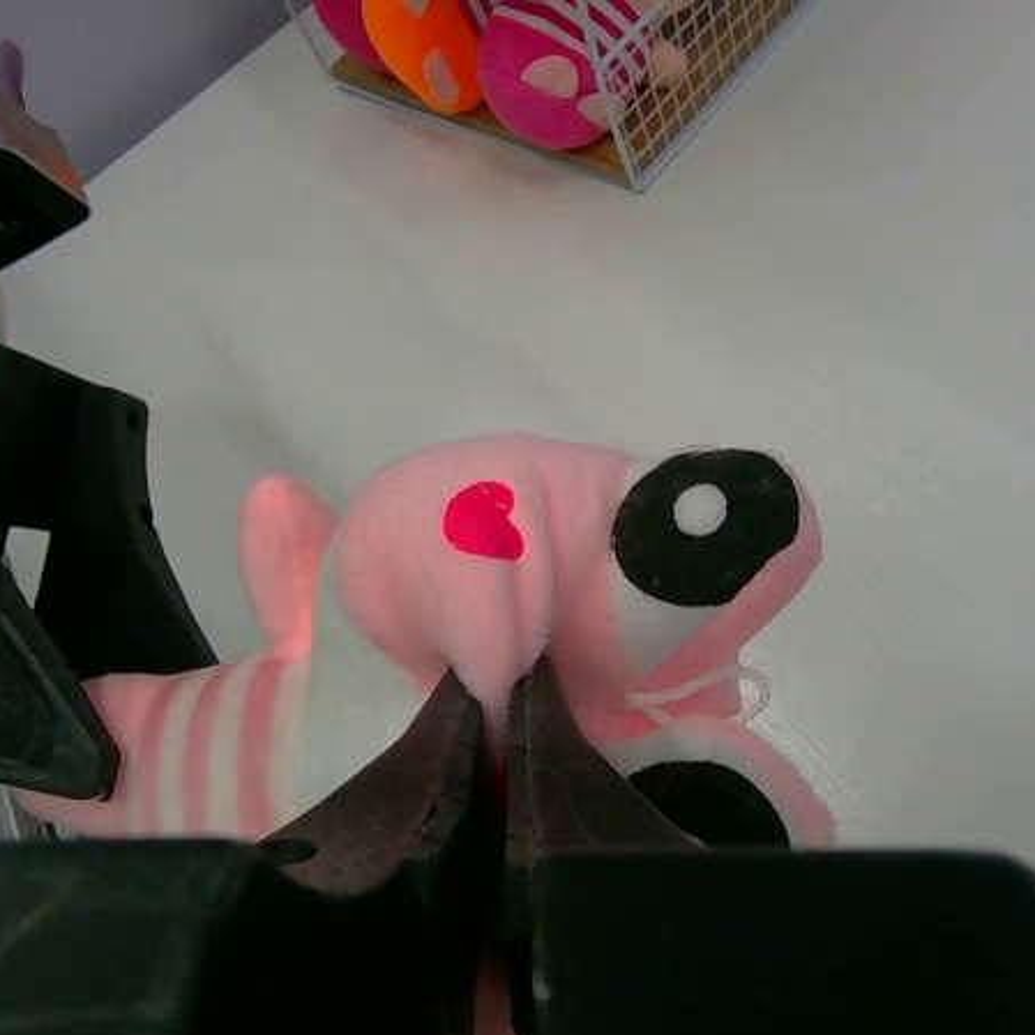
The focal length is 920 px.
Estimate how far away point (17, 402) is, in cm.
26.1
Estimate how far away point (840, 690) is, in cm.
35.1
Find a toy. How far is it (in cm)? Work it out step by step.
Pixel: (540, 86)
Edges: (480, 74), (683, 74)
Apparent size = 683 - 480 = 203 px
Physical size: about 11.2 cm
Distance = focal length * physical size / apparent size = 920 * 11.2 / 203 = 50.8 cm
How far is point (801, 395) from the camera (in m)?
0.41
